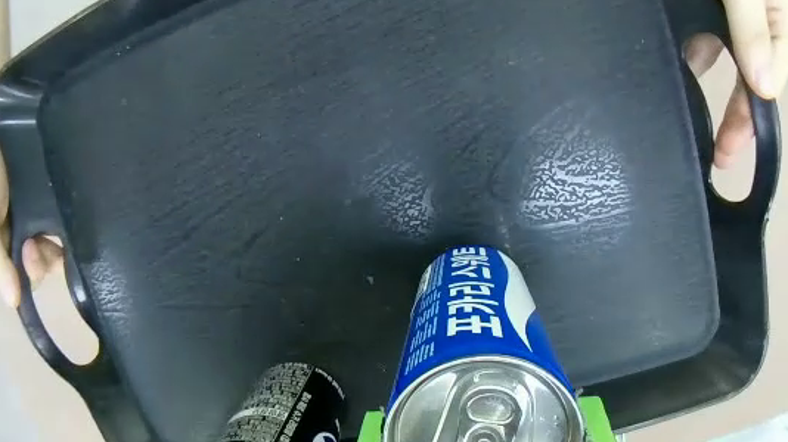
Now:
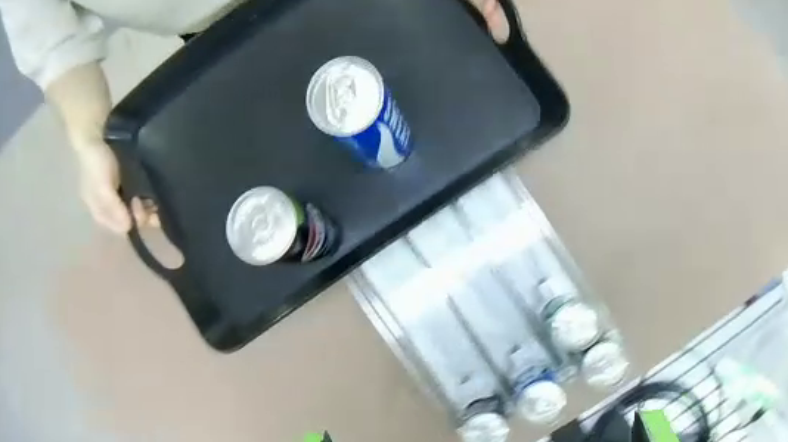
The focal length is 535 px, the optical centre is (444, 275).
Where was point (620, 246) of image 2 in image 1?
hidden
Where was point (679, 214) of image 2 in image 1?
hidden
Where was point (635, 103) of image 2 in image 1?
hidden
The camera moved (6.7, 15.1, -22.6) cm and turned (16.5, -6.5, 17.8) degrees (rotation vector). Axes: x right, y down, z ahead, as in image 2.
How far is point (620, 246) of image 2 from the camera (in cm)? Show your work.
In image 1: hidden, so can't triangulate
Depth ≈ 66.9 cm
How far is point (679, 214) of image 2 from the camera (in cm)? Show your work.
In image 1: hidden, so can't triangulate
Depth ≈ 66.3 cm
